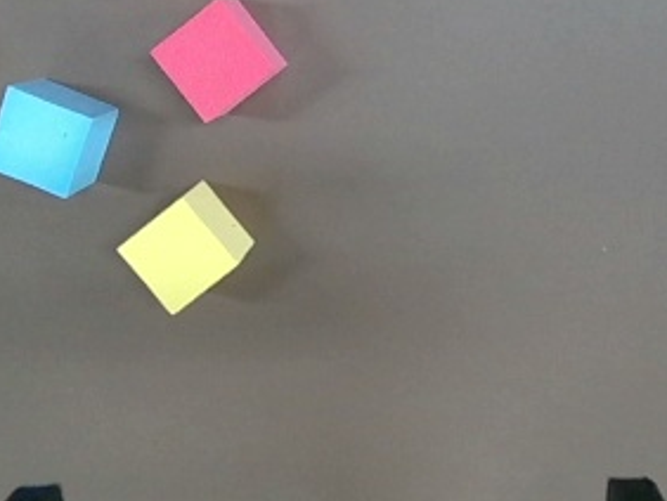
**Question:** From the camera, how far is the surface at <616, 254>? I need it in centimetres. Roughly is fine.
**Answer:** It's 67 centimetres away.

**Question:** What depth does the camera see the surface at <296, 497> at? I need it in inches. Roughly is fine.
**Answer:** It's roughly 29 inches from the lens.

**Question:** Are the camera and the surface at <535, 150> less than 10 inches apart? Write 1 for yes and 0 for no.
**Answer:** 0

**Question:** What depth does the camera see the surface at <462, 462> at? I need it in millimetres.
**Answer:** The camera is 720 millimetres from the surface at <462, 462>.

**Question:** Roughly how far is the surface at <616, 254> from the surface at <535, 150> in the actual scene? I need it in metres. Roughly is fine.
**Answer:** Around 0.10 metres, point to point.

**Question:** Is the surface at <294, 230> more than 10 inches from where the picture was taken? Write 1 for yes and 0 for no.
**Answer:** 1

